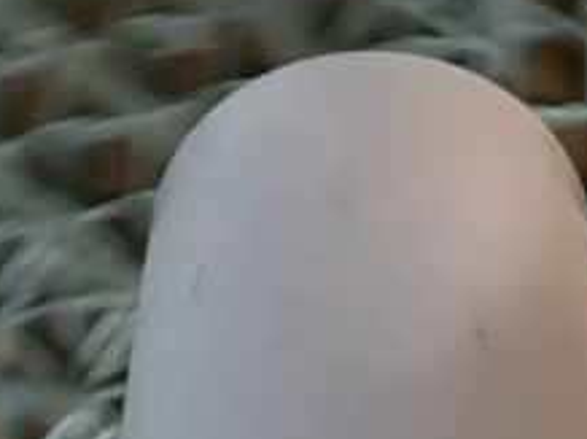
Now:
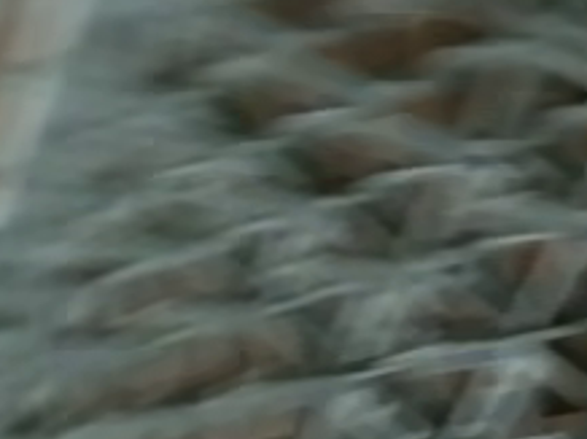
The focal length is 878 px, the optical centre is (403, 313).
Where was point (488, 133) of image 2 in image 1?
hidden
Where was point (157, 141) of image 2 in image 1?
out of view
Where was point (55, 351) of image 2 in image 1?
out of view
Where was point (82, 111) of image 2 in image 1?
out of view
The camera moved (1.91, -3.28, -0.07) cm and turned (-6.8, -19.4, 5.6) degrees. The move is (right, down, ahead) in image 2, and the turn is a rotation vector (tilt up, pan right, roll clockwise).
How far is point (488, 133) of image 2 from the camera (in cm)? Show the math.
Match in image 1: hidden, so can't triangulate
Estimated depth ≈ 34.0 cm
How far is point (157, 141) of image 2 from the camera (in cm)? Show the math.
Match in image 1: out of view, so can't triangulate
Estimated depth ≈ 42.2 cm
